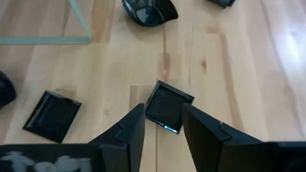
Query: From the wrist camera view, how far is the square plate seen at (164, 112) from the fingertips?
Result: 5.1 inches
